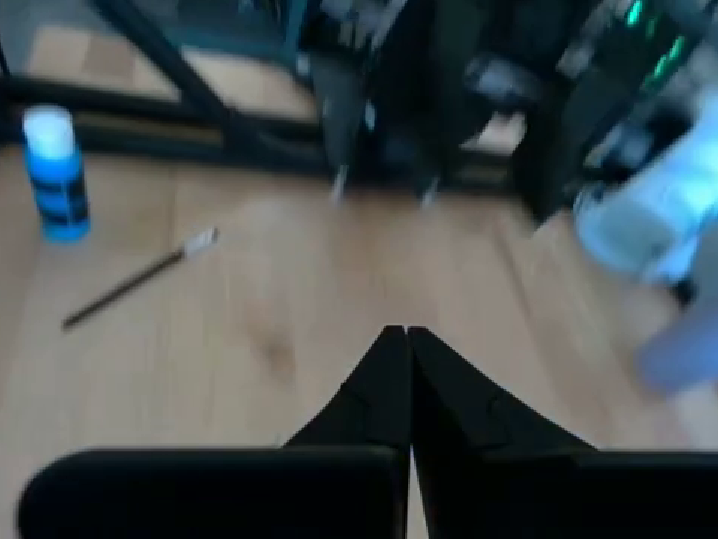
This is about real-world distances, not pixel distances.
The distance separating the spot at (548,437) and the spot at (433,379) is roughly 2.2cm.
The distance separating the spot at (326,238) and the spot at (172,400) is roughly 20.1cm.
The distance separating the spot at (258,304) and the spot at (15,487) is roughly 19.0cm.
The distance from the camera to the spot at (326,238) is 46.2cm.
Along the optical axis, the spot at (503,247) lies beyond the spot at (172,400) by 20.5cm.
